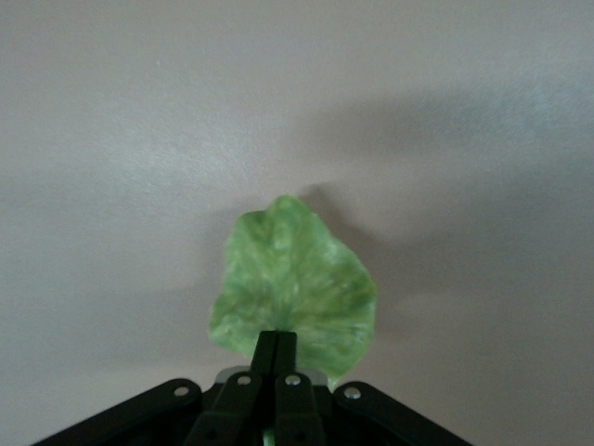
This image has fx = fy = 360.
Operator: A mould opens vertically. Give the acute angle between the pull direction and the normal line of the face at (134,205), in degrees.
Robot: around 0°
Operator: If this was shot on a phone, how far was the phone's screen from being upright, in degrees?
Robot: around 78°
